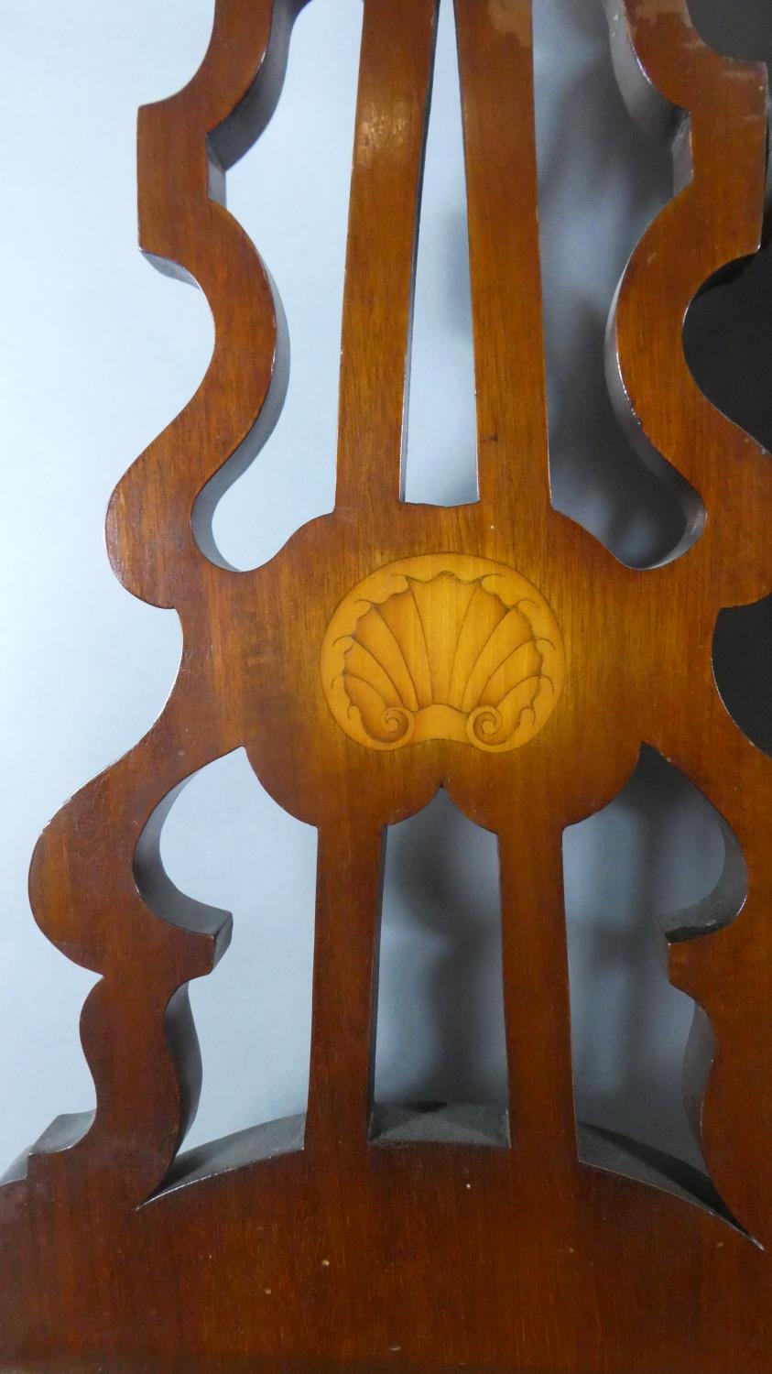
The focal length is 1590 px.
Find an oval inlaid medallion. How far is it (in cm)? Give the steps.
Location: (442, 656)
Endpoints: (321, 659), (560, 653)
Size in pixels = √((560 − 321)² + (659 − 653)²) = 239 px
Physical size ≈ 6.5 cm
Distance = focal length × physical size ÷ size in pixels = 1590 × 6.5 ÷ 239 = 43.2 cm
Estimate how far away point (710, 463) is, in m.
0.427
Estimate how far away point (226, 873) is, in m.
0.541
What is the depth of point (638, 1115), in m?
0.536
